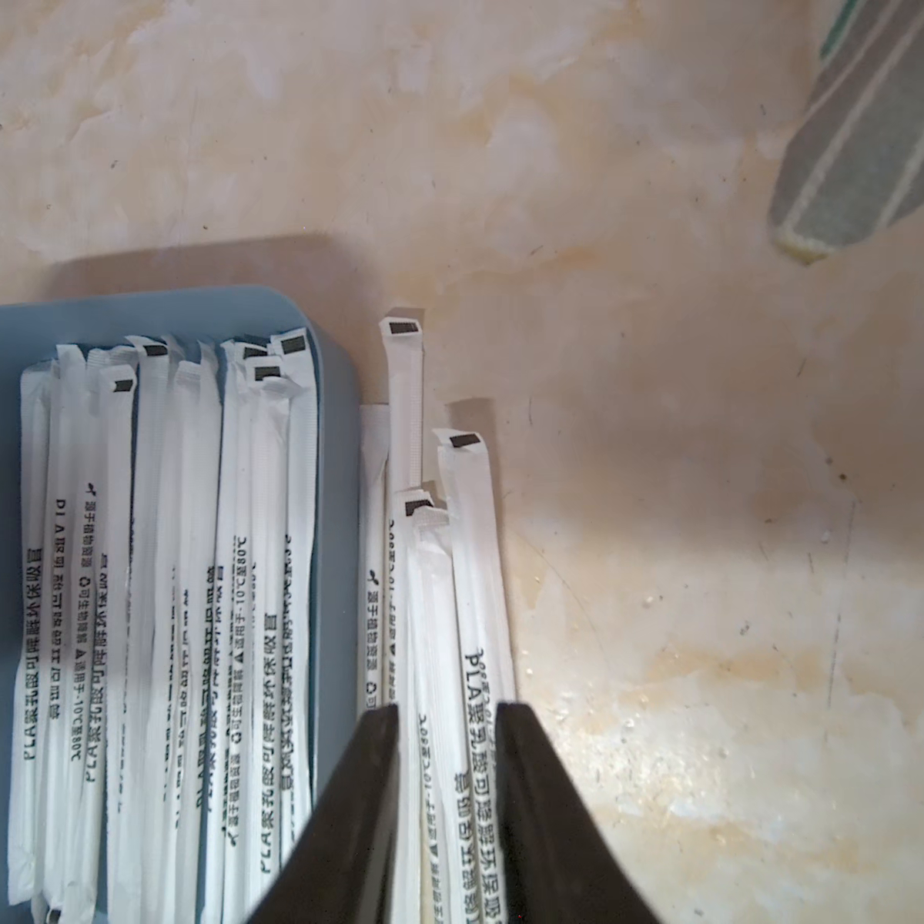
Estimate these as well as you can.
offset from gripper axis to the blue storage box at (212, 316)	83 mm to the left; 46 mm up.
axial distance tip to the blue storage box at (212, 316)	130 mm.
